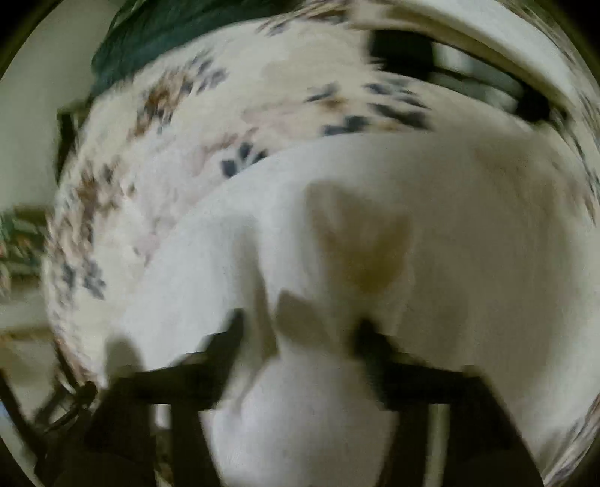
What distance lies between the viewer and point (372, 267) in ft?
0.338

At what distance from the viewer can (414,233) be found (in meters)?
0.103

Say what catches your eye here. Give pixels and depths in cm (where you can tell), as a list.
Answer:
- floral bedspread [180, 124]
- white terry cloth [431, 224]: 10.3 cm
